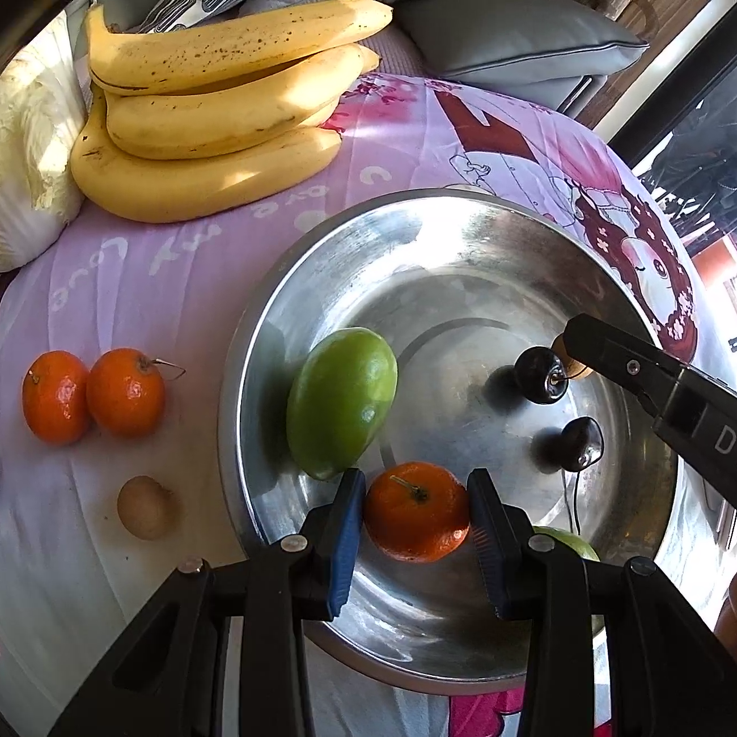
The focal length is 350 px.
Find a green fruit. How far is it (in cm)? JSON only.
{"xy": [343, 390], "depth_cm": 11.3}
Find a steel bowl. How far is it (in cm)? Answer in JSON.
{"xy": [466, 280], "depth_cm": 17.9}
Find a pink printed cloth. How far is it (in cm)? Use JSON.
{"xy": [195, 290], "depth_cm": 13.7}
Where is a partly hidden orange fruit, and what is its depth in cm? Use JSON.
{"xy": [415, 505], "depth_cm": 10.8}
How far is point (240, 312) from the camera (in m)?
0.141
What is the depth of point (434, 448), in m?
0.152
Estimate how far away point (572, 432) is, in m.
0.156
